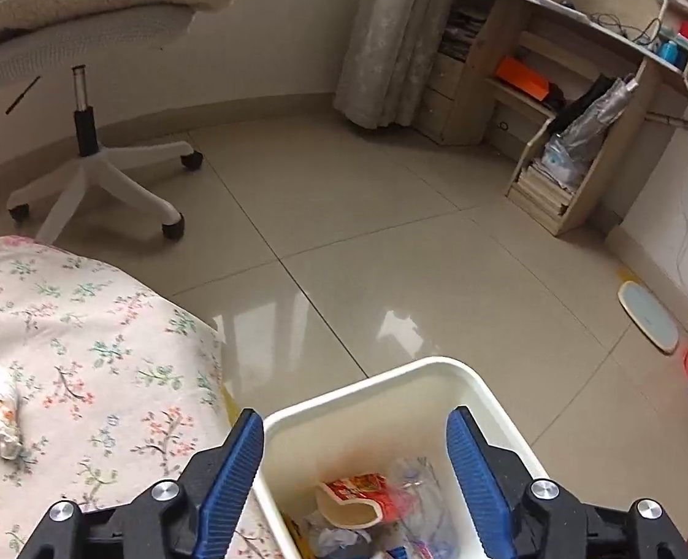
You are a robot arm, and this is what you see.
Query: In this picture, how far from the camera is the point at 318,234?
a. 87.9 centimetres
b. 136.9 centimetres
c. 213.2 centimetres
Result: a
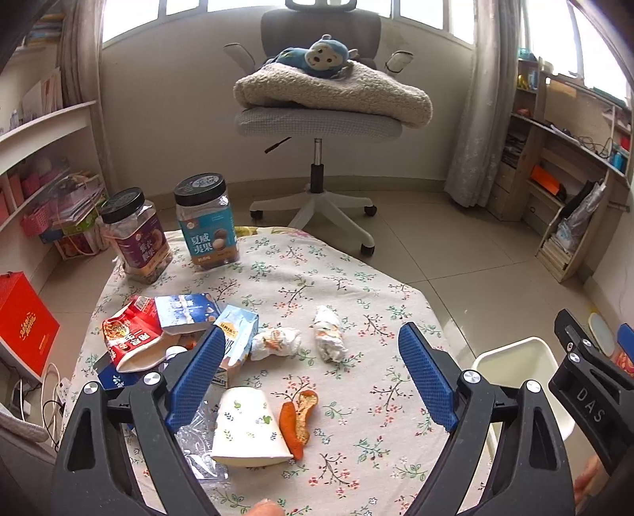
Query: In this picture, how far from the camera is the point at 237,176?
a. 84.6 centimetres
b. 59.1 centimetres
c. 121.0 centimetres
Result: c
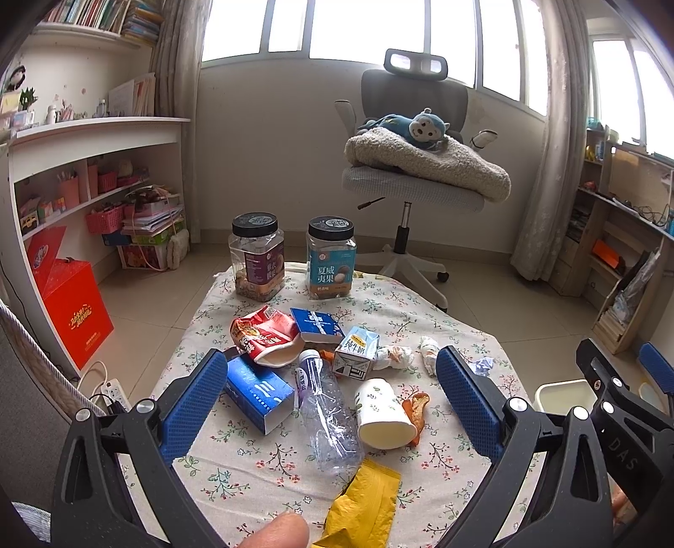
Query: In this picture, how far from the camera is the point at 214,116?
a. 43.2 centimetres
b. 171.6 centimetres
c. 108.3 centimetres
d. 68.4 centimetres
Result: c
